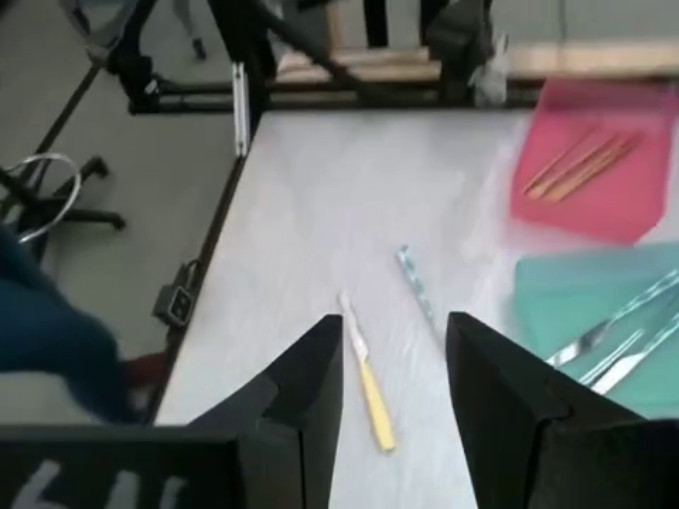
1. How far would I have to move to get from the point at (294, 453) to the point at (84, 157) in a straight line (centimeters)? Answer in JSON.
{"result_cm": 237.6}
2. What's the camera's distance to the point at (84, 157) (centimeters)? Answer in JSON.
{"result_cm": 208.5}
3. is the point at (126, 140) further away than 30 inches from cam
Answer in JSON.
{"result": true}
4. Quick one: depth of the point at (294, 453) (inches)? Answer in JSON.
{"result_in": 2.4}
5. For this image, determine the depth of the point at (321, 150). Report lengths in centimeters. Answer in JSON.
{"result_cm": 79.5}
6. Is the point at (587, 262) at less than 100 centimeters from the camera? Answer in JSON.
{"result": true}
